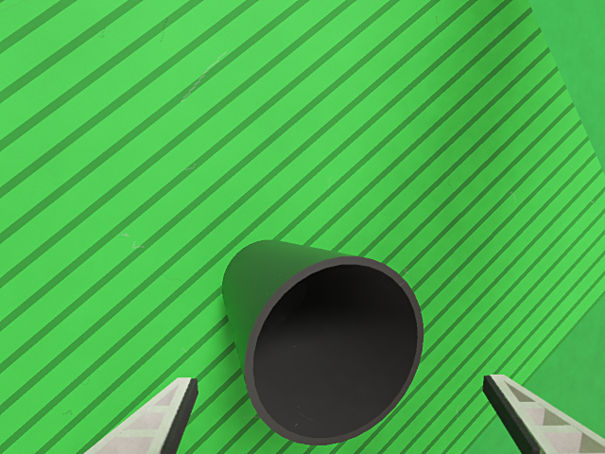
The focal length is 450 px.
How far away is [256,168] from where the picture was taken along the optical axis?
0.240 metres

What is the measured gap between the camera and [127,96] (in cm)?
21.2

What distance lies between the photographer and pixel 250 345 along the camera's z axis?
15.3cm

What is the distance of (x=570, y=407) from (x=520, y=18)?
164.9cm

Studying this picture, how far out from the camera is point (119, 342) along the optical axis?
0.748ft

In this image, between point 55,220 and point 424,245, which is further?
point 424,245

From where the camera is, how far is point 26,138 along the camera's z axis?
20.0 cm

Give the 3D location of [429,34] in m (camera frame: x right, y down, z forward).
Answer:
(0.076, -0.115, 0.266)

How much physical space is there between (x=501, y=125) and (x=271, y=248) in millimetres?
186

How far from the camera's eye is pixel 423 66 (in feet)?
0.879

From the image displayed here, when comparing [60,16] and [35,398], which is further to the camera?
[35,398]

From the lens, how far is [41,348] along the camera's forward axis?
0.215m

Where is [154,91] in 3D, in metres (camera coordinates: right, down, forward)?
(-0.071, -0.066, 0.216)

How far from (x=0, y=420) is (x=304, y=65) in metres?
0.233

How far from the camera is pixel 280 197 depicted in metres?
0.248

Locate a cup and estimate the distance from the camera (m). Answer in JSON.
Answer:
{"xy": [321, 339], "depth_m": 0.228}

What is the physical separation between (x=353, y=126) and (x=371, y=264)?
117mm

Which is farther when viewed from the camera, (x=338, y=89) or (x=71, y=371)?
(x=338, y=89)
